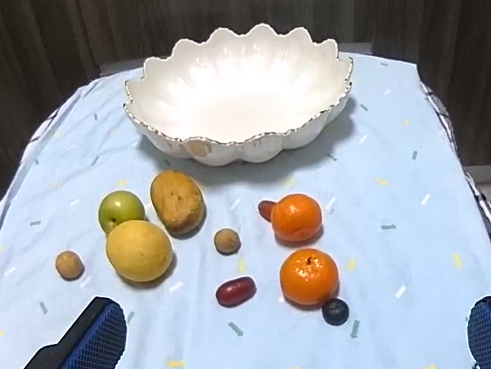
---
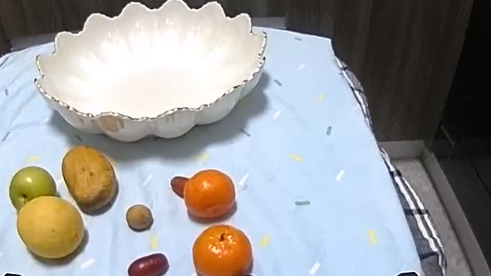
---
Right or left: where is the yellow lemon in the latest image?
Left
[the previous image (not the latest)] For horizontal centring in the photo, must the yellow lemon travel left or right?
Right
